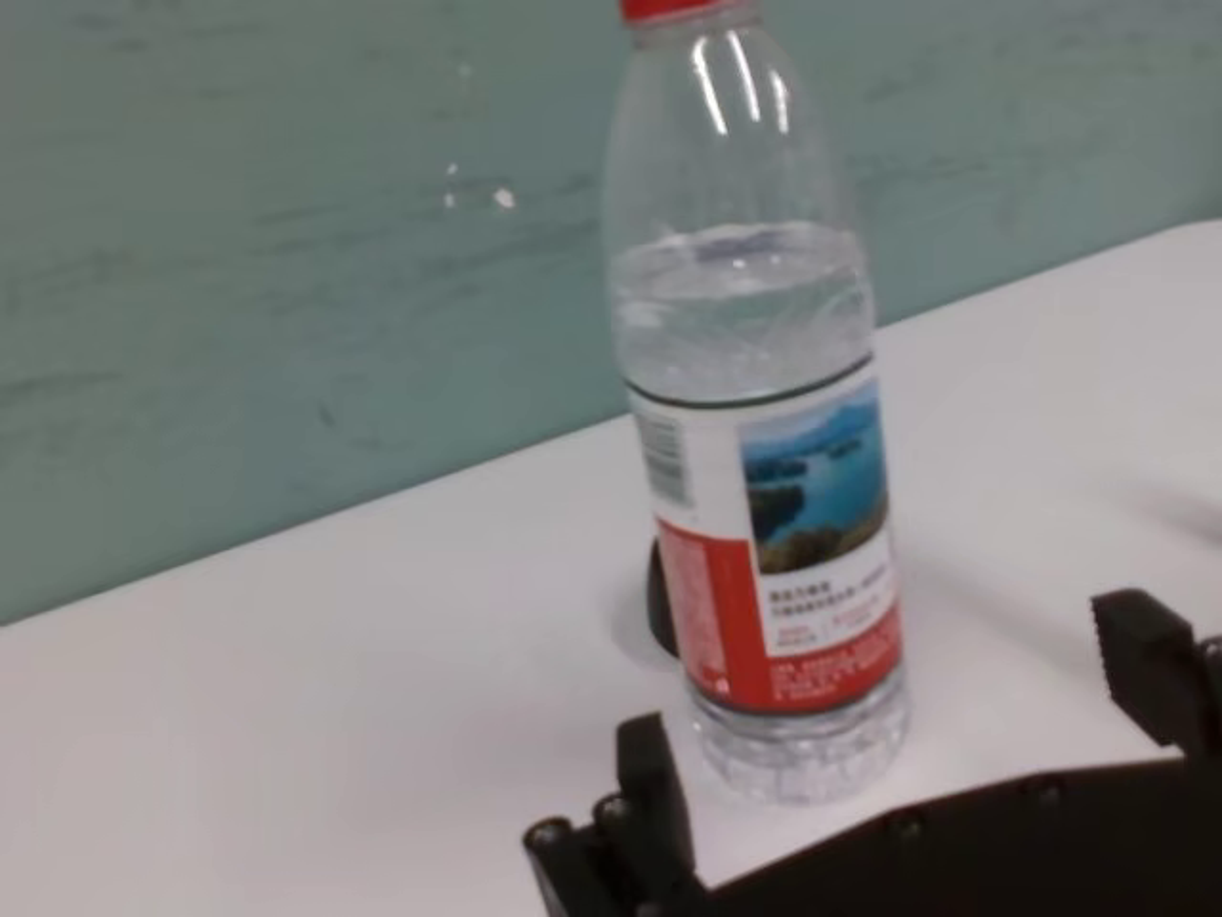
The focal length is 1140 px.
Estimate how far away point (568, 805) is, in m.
0.337
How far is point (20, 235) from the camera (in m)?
0.460
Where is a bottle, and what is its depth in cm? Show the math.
Location: (739, 297)
Endpoints: (635, 411), (875, 381)
Apparent size = sqrt((875 - 635)**2 + (411 - 381)**2) = 242 px
Physical size ~ 5.8 cm
Depth = focal length * physical size / apparent size = 1140 * 5.8 / 242 = 27.3 cm
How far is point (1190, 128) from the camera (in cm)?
70.5
